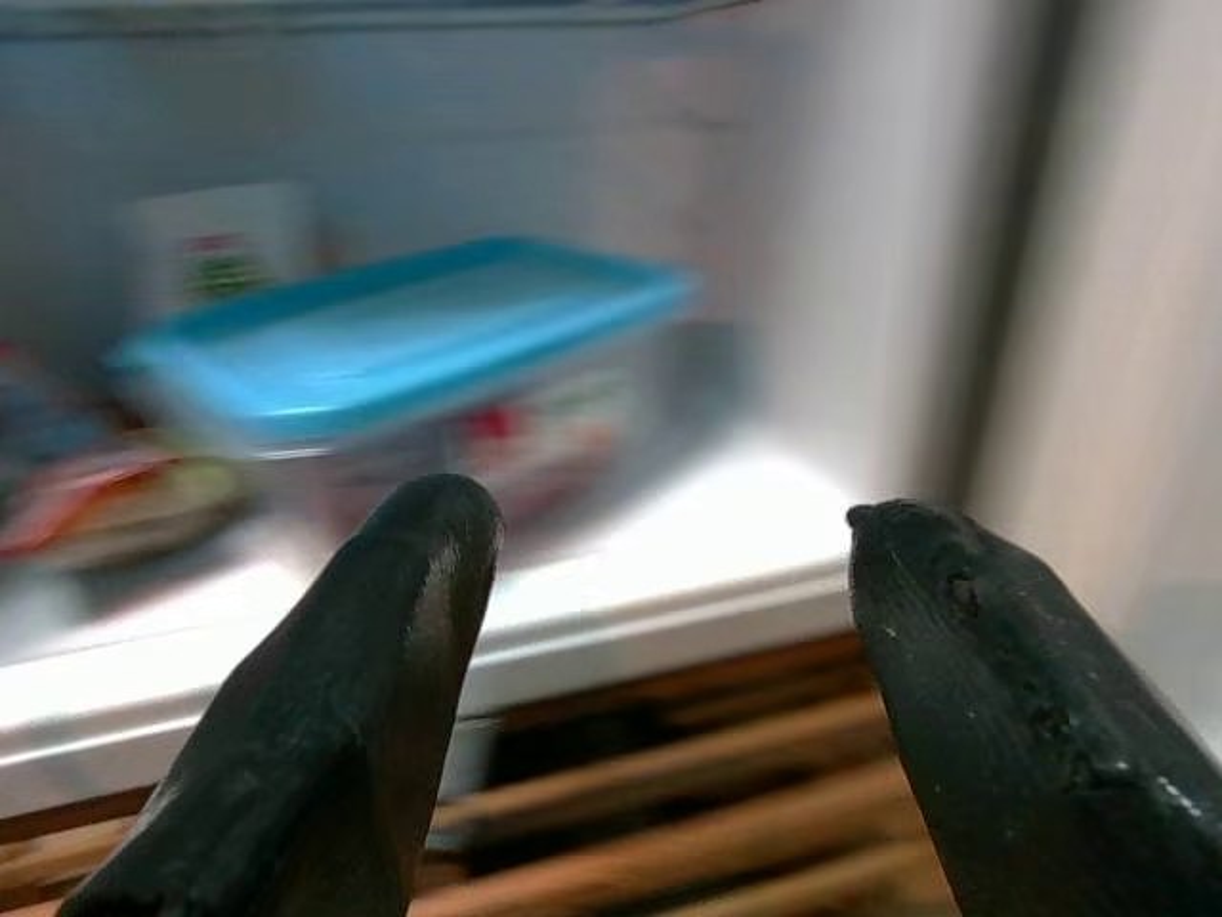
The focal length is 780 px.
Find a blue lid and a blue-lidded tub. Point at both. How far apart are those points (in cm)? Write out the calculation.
Blue lid: at (464, 342), depth ≈ 25.3 cm
Blue-lidded tub: at (499, 362), depth ≈ 24.7 cm
Offset in the image plane ≈ 1.4 cm
Depth offset = 25.3 − 24.7 = 0.6 cm
Total distance = √(offset in the image plane² + depth offset²) = √(1.4² + 0.6²) = 1.5 cm
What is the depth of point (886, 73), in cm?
23.6
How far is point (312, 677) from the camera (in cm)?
6.1
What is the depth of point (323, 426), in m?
0.21
